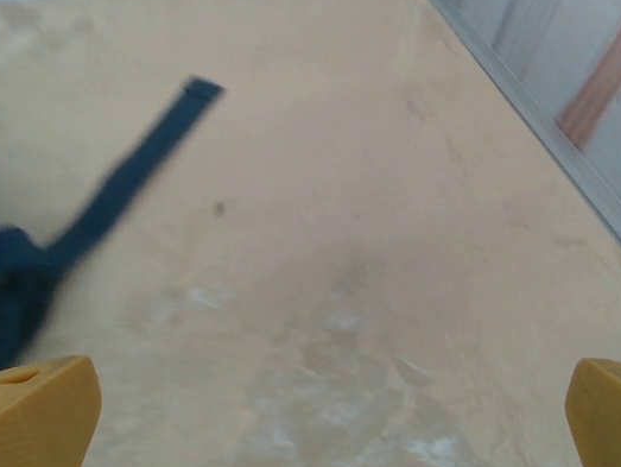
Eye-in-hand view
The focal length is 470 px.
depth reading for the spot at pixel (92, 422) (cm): 9.7
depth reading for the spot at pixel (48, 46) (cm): 34.4
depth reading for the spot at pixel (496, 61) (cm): 40.7
